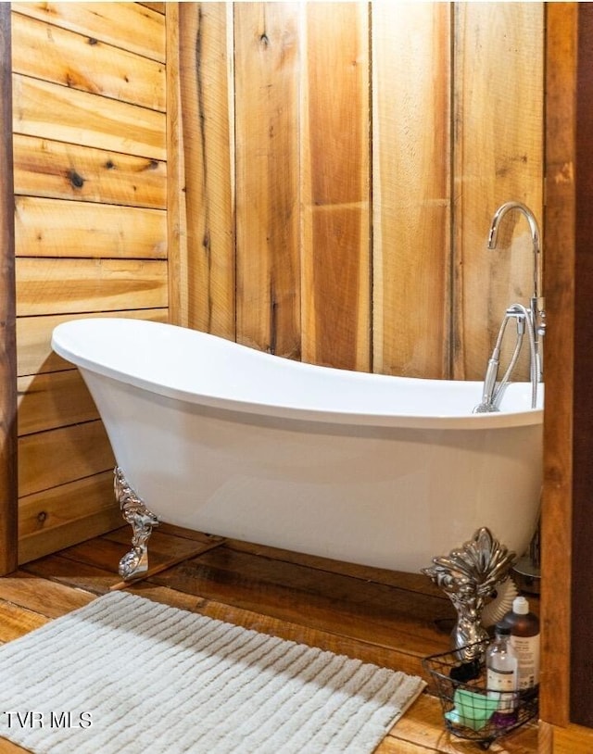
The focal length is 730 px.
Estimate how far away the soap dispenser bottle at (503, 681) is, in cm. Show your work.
Edges: (501, 623), (501, 726)
Physical span ~ 19.4 cm
Span in the image = 726 - 623 = 103 px
Depth = focal length * physical span / span in the image = 730 * 19.4 / 103 = 137.5 cm
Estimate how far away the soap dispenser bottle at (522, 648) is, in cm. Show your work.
Edges: (516, 596), (536, 687)
Physical span ~ 17.9 cm
Span in the image = sqrt((536 - 516)**2 + (687 - 596)**2) = 93 px
Depth = focal length * physical span / span in the image = 730 * 17.9 / 93 = 140.5 cm
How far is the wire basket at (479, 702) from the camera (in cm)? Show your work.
Edges: (455, 650), (488, 747)
Physical span ~ 19.3 cm
Span in the image = sqrt((488 - 455)**2 + (747 - 650)**2) = 102 px
Depth = focal length * physical span / span in the image = 730 * 19.3 / 102 = 138.1 cm
